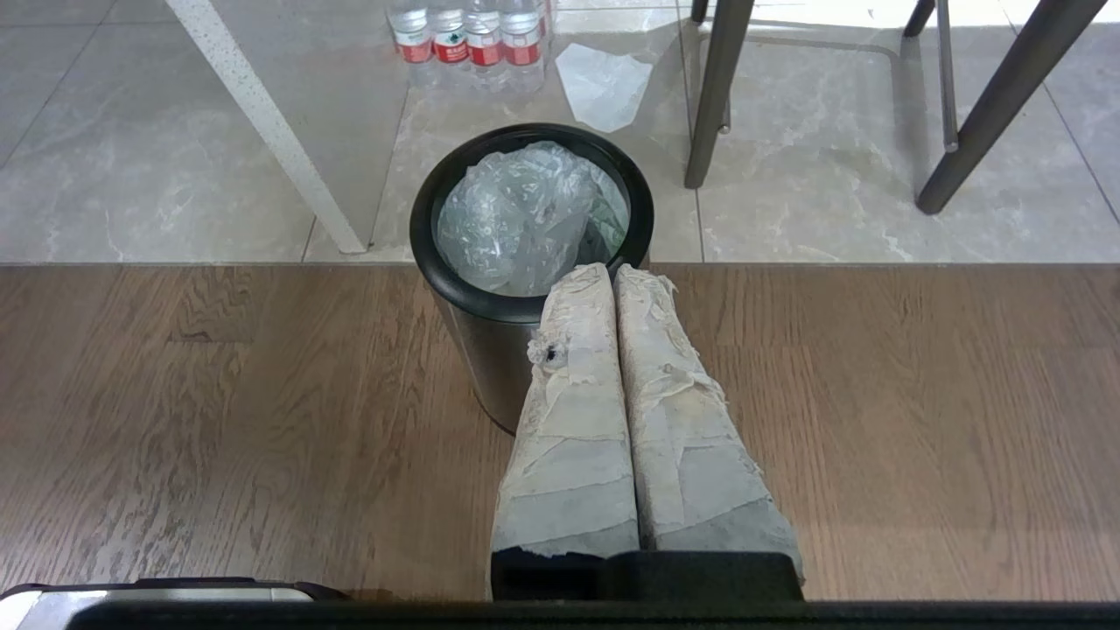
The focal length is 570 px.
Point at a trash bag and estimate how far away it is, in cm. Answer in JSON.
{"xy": [535, 220], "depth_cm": 48.2}
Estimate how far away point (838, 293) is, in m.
0.803
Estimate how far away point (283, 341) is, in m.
0.815
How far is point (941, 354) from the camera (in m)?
0.754
